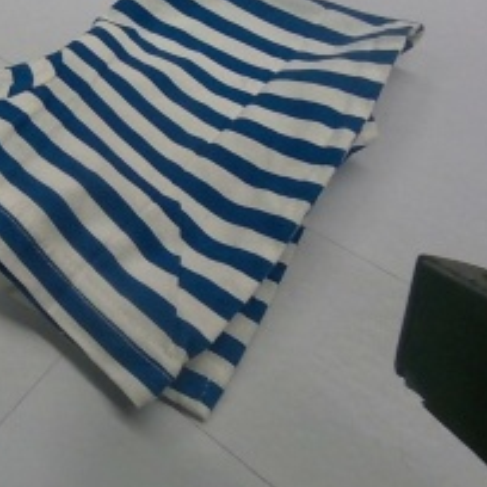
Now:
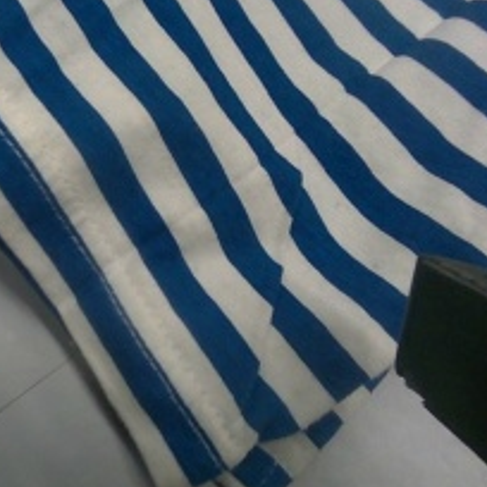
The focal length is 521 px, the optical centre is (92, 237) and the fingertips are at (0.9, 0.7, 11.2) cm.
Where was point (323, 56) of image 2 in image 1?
[179, 139]
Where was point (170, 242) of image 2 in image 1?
[108, 255]
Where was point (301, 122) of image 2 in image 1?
[174, 176]
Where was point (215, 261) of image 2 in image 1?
[138, 261]
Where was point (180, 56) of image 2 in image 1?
[91, 151]
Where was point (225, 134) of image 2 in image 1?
[127, 188]
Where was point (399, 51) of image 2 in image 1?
[223, 128]
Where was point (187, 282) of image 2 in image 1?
[123, 276]
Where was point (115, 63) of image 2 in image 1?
[54, 160]
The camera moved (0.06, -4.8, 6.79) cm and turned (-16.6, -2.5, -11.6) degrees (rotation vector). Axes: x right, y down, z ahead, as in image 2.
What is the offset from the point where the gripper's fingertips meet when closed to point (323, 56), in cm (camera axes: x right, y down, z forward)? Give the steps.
Same point in image 1: (179, 139)
Lens distortion: small
Corrected for the turn = (179, 139) rotated by (16.6, 2.5, 11.6) degrees = (249, -7)
Parallax in x = 249 − 323 = -74 px
Pixels from centre = 249 − 92 = 157 px
Depth = (focal length × move right − pixels from centre × move ahead) / parallax = (521 × 0.06 − 157 × 6.79) / (-74) = (31.26 − 1066.03) / (-74) = -1034.77 / (-74) = 14.0 cm
Right of the camera = (x − centre x) × depth / focal length = (323 − 92) × 14.0 / 521 = 6.2 cm
Down from the camera = (y − centre y) × depth / focal length = (56 − 237) × 14.0 / 521 = -4.9 cm
From the fingertips = (right, down, depth) − fingertips = (6.2, -4.9, 14.0) − (0.9, 0.7, 11.2) = (5.3, -5.6, 2.8) cm
Between the fingers? no
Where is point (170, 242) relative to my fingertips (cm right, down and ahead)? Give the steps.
Same point in image 1: (108, 255)
Lens distortion: small
Corrected for the turn = (108, 255) rotated by (16.6, 2.5, 11.6) degrees = (143, 107)
Parallax in y = 107 − 242 = -135 px
Pixels from centre = 107 − 237 = -130 px
Depth = (focal length × move down − pixels from centre × move ahead) / parallax = (521 × (-4.8) − (-130) × 6.79) / (-135) = (-2500.8 − (-882.7)) / (-135) = -1618.1 / (-135) = 12.0 cm
Right of the camera = (x − centre x) × depth / focal length = (170 − 92) × 12.0 / 521 = 1.8 cm
Down from the camera = (y − centre y) × depth / focal length = (242 − 237) × 12.0 / 521 = 0.1 cm
From the fingertips = (right, down, depth) − fingertips = (1.8, 0.1, 12.0) − (0.9, 0.7, 11.2) = (0.9, -0.6, 0.8) cm
Between the fingers? maybe
